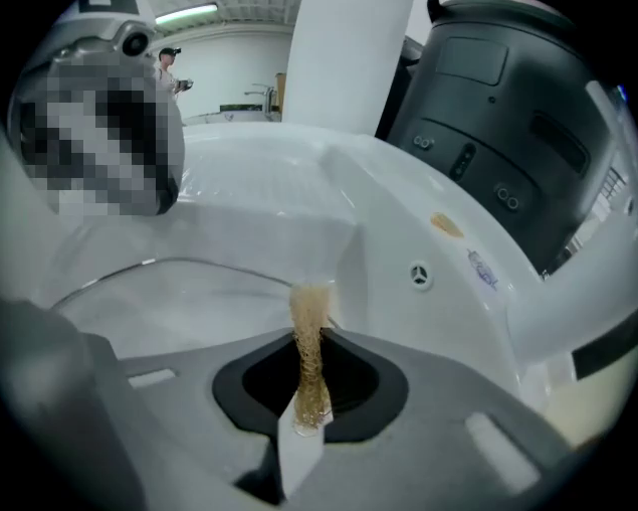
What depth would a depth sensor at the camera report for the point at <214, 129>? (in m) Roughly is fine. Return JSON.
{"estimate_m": 0.20}
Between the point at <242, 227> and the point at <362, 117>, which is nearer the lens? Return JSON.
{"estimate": "point at <242, 227>"}
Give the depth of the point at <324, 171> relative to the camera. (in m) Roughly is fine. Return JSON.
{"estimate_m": 0.27}
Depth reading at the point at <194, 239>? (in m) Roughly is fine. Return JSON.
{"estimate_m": 0.15}
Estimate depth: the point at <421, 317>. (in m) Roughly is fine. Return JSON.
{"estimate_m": 0.11}
